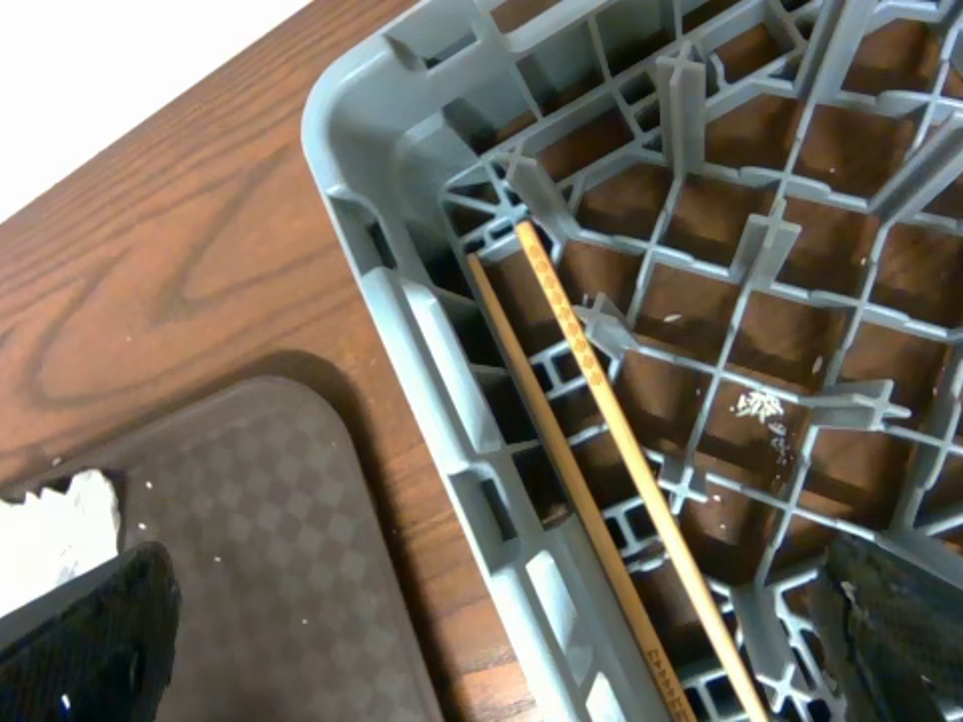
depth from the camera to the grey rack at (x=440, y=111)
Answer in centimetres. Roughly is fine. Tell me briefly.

Around 24 centimeters.

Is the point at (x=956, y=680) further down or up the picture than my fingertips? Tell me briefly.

In the picture, the point at (x=956, y=680) appears further down.

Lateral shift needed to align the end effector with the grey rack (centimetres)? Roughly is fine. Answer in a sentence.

My estimate is 2 centimeters to the left.

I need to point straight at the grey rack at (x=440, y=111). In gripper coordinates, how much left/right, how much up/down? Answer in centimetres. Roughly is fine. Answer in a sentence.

You'd move 2 centimeters to the left and 5 centimeters up.

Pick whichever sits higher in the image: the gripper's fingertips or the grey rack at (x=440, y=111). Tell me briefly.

In the image, the grey rack at (x=440, y=111) appears higher than the gripper's fingertips.

